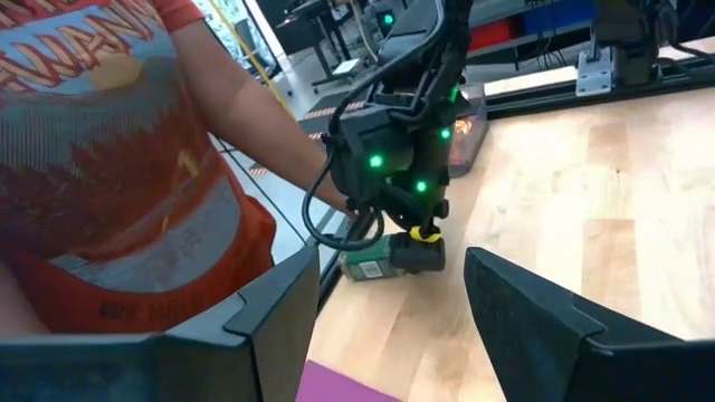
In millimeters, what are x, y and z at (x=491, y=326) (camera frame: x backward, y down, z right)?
(-93, 31, 34)

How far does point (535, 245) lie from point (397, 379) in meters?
0.226

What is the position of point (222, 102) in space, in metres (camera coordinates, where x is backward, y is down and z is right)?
(-0.485, -0.138, -0.185)

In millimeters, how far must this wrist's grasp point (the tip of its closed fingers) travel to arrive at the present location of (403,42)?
284

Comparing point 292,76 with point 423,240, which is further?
point 292,76

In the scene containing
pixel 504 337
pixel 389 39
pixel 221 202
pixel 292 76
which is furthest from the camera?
pixel 292 76

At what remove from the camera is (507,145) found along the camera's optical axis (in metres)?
0.621

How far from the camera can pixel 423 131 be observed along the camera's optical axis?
345 millimetres

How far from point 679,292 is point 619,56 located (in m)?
0.407

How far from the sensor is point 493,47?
7.277 feet

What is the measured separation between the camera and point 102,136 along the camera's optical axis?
0.370 metres

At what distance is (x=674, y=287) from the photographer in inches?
13.14

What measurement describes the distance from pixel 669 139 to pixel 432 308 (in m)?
0.394

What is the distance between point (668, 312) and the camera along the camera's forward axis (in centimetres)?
32.0

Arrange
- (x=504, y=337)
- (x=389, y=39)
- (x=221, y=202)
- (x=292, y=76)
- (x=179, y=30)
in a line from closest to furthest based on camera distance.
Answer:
1. (x=504, y=337)
2. (x=389, y=39)
3. (x=179, y=30)
4. (x=221, y=202)
5. (x=292, y=76)

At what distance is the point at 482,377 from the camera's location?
0.341m

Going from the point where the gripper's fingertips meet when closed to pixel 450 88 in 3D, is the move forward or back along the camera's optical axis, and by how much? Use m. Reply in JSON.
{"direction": "forward", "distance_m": 0.213}

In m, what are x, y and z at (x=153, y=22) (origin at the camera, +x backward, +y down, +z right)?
(-0.417, -0.211, -0.241)

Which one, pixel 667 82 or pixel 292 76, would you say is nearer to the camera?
pixel 667 82

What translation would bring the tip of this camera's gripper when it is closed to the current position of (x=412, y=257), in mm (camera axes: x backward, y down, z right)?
(-255, 34, 42)

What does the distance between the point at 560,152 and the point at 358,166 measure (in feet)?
1.288

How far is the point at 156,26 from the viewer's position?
1.375 feet

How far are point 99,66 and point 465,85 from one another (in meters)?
0.586

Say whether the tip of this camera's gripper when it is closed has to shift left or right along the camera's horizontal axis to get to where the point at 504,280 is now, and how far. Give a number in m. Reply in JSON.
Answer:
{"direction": "right", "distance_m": 0.023}

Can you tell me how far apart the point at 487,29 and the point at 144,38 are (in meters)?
2.217

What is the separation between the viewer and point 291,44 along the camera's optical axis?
16.529 feet
